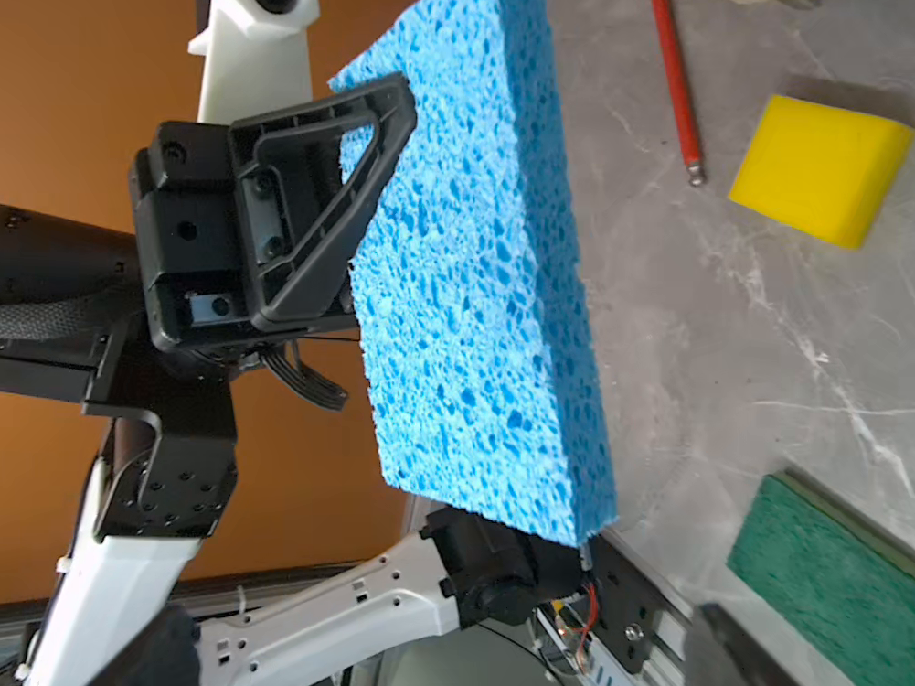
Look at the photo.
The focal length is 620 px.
Q: Quick one, camera's view: which side of the bright yellow sponge at (827, 155) is closer to the gripper, left or right?
A: left
Q: Trimming a strip off just one side edge, which side, left or right, would you crop to cut out the bright yellow sponge at (827, 155) but keep the blue sponge at (468, 259)?
A: right
Q: Someone sees this photo reflected in a mirror. Which half, left or right, should they look at to find the dark green sponge at (857, 594)?
A: left
Q: If the image were spun a whole turn in its own plane, would the blue sponge at (468, 259) lie to the right or left of the dark green sponge at (857, 594)?
A: left
Q: If the bright yellow sponge at (827, 155) and the blue sponge at (468, 259) were slid sideways until both sat on one line of sight from the camera, which would be hidden behind the other, the blue sponge at (468, 259) or the bright yellow sponge at (827, 155)?
A: the bright yellow sponge
Q: Reading the image line by line, starting at the top like a page of text, which of the blue sponge at (468, 259) or the dark green sponge at (857, 594) comes earlier?
A: the blue sponge
